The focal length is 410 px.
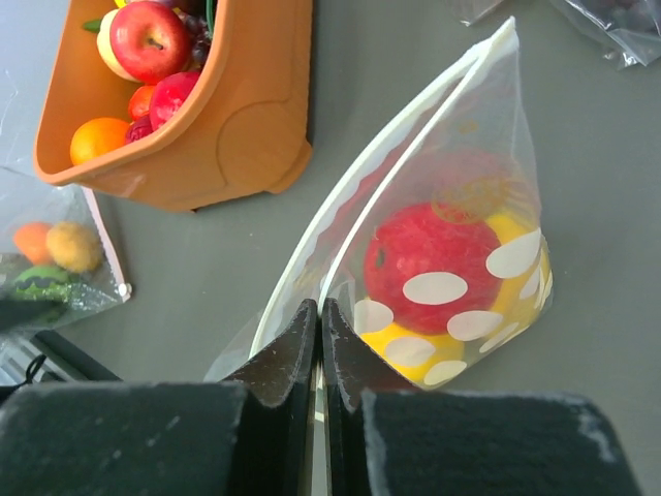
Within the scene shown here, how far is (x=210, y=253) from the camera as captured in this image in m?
0.494

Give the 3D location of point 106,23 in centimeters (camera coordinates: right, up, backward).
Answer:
(-26.2, 26.7, -46.8)

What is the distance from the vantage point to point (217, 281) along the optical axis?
18.75 inches

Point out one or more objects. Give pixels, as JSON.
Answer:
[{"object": "fake food", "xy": [429, 253]}, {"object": "zip strip", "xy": [430, 123]}]

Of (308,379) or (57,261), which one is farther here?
(57,261)

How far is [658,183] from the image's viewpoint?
0.280 metres

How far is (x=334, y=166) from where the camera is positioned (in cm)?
43.1

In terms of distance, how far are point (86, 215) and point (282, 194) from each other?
13.73 inches

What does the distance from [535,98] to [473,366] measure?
229 mm

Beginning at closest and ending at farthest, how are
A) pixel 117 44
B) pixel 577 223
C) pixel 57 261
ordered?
pixel 577 223 < pixel 117 44 < pixel 57 261

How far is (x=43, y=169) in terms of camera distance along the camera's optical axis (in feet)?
1.338

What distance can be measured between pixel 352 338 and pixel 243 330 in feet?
1.156

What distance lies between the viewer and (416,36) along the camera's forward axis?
418 mm

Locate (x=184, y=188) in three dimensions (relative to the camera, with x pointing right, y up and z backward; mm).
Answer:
(-152, 65, -420)

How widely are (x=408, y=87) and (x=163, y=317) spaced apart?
39.6 cm

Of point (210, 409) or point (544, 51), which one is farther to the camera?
point (544, 51)

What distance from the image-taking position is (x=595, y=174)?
0.302 meters

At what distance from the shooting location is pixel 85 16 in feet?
1.613
